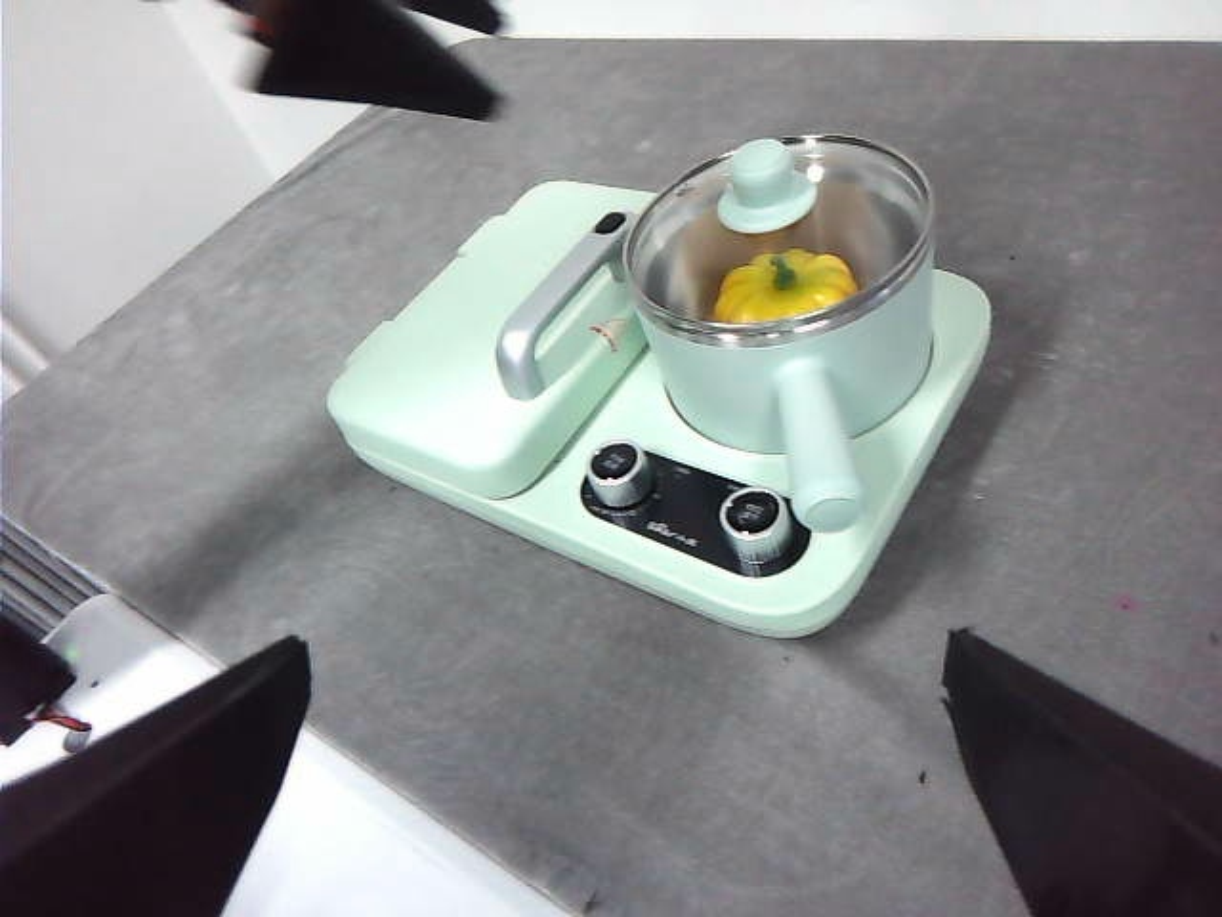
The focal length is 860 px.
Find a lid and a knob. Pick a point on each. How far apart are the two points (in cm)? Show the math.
Lid: at (846, 199), depth ~ 46.8 cm
Knob: at (621, 476), depth ~ 45.7 cm
Difference across the image ~ 19.3 cm
Depth difference = 46.8 - 45.7 = 1.1 cm
Distance = sqrt(difference across the image**2 + depth difference**2) = sqrt(19.3**2 + 1.1**2) = 19.3 cm
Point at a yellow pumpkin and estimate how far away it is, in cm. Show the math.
Pixel: (795, 281)
Opposite edges: (718, 297), (849, 271)
Apparent size = sqrt((849 - 718)**2 + (297 - 271)**2) = 134 px
Real size ~ 7.3 cm
Depth = focal length * real size / apparent size = 860 * 7.3 / 134 = 46.9 cm
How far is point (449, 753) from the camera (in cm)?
46.2
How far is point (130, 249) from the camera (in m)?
1.525
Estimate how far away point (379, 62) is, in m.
0.325
